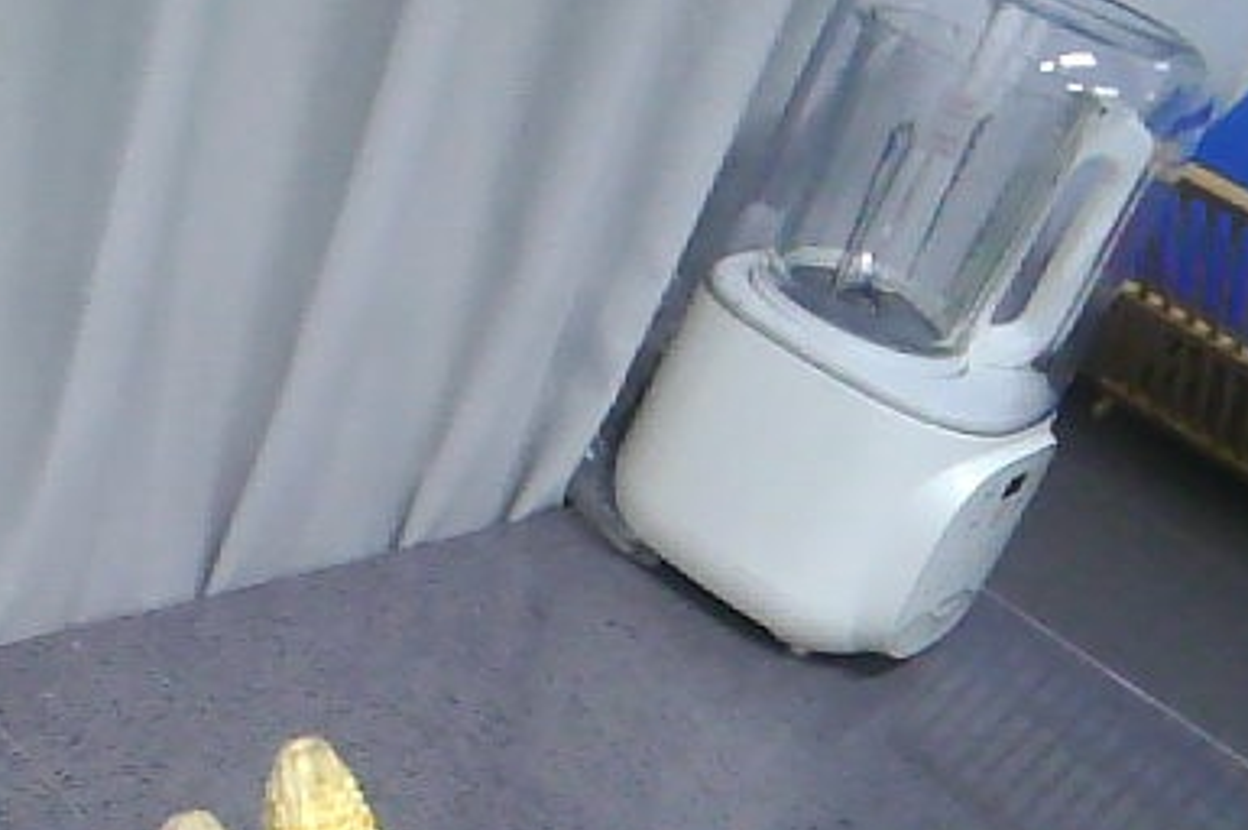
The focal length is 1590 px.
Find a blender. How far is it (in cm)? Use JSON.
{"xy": [837, 452], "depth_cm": 82.4}
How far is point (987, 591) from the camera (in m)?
1.069
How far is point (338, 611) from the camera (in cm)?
77.8
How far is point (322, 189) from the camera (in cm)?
65.2
